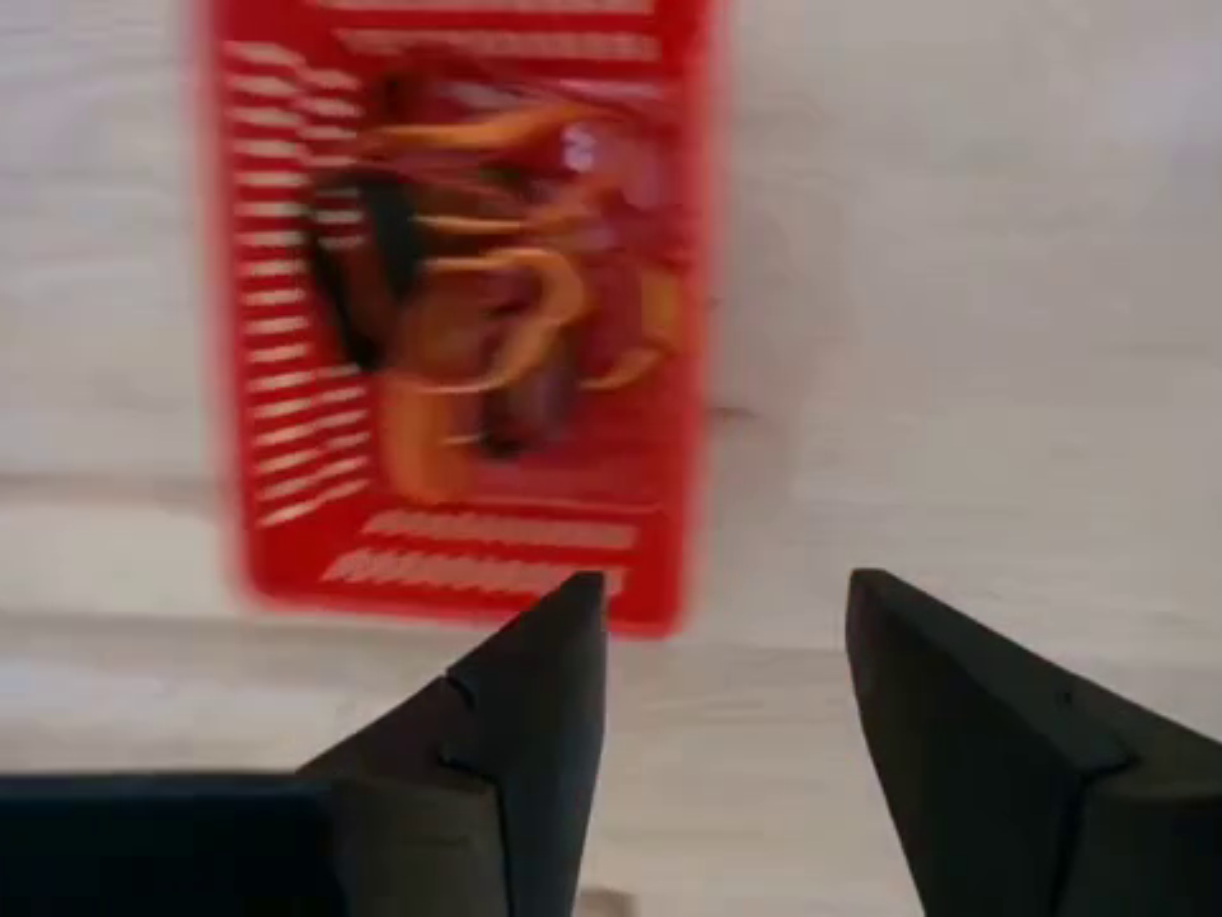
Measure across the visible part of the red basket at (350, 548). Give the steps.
Actual span ~ 12.6 cm
Edges: (217, 318), (701, 318)
Span in the image = 701 - 217 = 484 px
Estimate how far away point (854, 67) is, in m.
0.224
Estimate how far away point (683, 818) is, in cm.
28.2
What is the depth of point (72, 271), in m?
0.255
